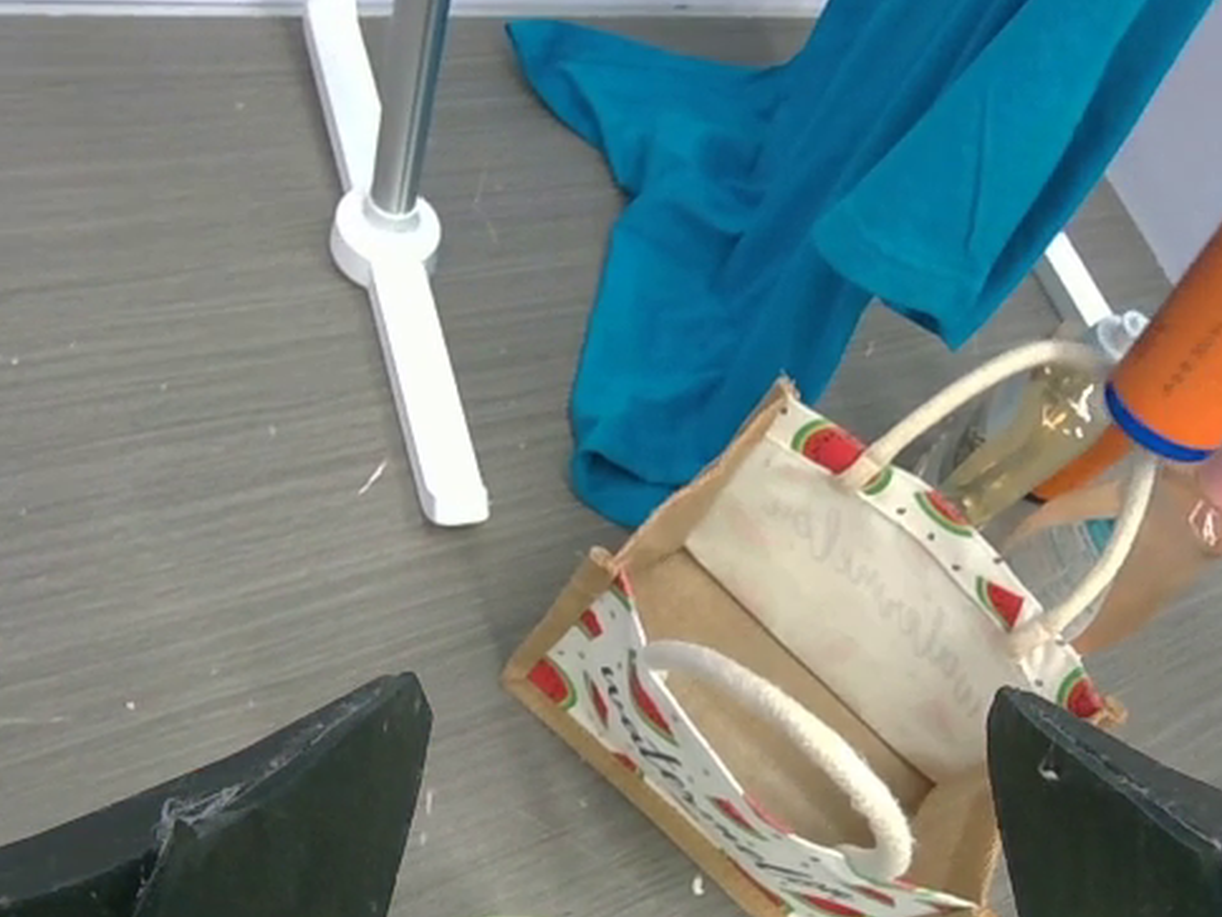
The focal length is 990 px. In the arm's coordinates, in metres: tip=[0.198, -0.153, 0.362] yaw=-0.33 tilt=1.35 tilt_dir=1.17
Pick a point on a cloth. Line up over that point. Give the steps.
Cloth: at (902, 167)
Going straight down, the gripper lands at: (496, 910)
Error right in the picture ≈ 0.101 m
Error up in the picture ≈ 0.249 m
Picture right, in the arm's axes = (cos(yaw), sin(yaw)) = (cos(-0.33), sin(-0.33)) = (0.946, -0.324)
Picture up, in the arm's axes = (-sin(yaw), cos(yaw)) = (0.324, 0.946)
Move = error right × picture right + error up × picture up = 0.101 × (0.946, -0.324) + 0.249 × (0.324, 0.946) = (0.176, 0.203) m
New position = tip + move = (0.198, -0.153) + (0.176, 0.203) = (0.374, 0.050) m
Distance to move = √(0.176² + 0.203²) = 0.269 m
Already lined up (within 0.02 m)? 0.269 ≥ 0.02, so no
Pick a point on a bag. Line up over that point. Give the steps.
Bag: at (847, 668)
Going straight down, the gripper lands at: (496, 910)
Error right in the picture ≈ 0.184 m
Error up in the picture ≈ 0.148 m
Picture right, in the arm's axes = (cos(yaw), sin(yaw)) = (cos(-0.33), sin(-0.33)) = (0.946, -0.324)
Picture up, in the arm's axes = (-sin(yaw), cos(yaw)) = (0.324, 0.946)
Move = error right × picture right + error up × picture up = 0.184 × (0.946, -0.324) + 0.148 × (0.324, 0.946) = (0.222, 0.080) m
New position = tip + move = (0.198, -0.153) + (0.222, 0.080) = (0.420, -0.073) m
Distance to move = √(0.222² + 0.080²) = 0.236 m
Already lined up (within 0.02 m)? 0.236 ≥ 0.02, so no
